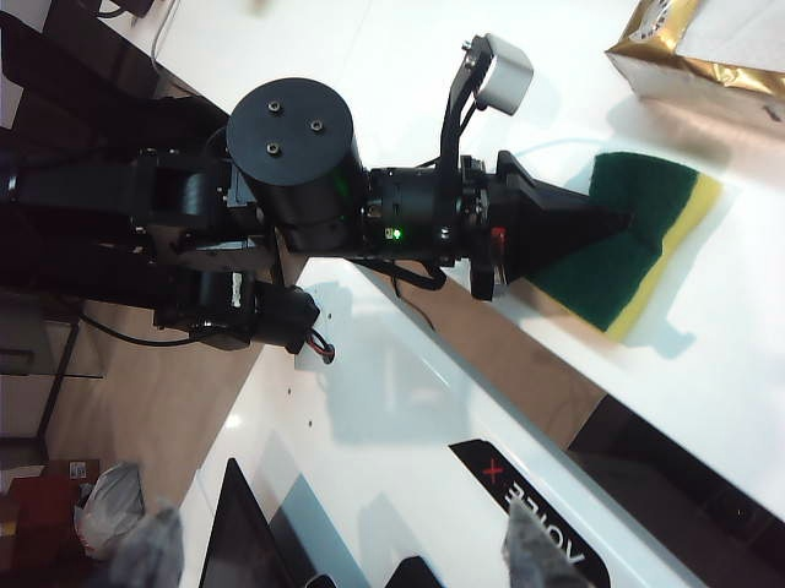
If this photo were mirrored side-to-side, on which side of centre would the sponge be: left or right?
left
To get rid of the sponge with a single half-width crop, which side should I cut away, left or right?
right
Seen through the front of a slide of this image, which side holds the box at (702, 55), left or right?
right
